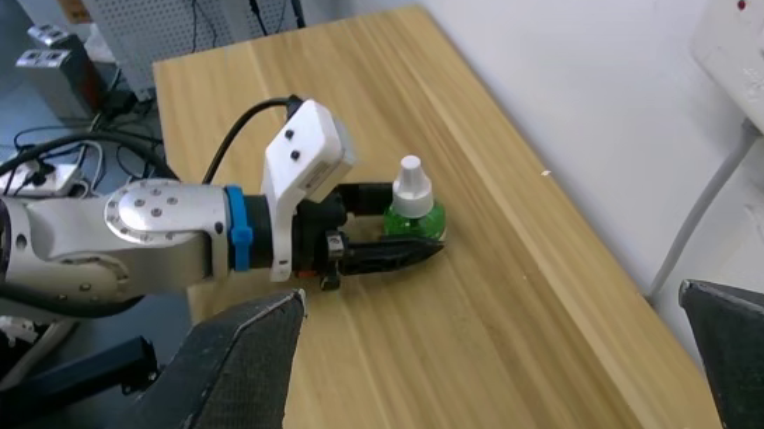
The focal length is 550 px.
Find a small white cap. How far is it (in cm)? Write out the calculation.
Location: (412, 188)
Edge pixels: (412, 156), (412, 218)
Apparent size = 218 - 156 = 62 px
Actual size: about 4.4 cm
Distance = focal length * actual size / apparent size = 550 * 4.4 / 62 = 39.0 cm
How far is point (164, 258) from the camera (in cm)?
30.3
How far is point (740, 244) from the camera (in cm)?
28.5
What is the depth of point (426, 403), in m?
0.328
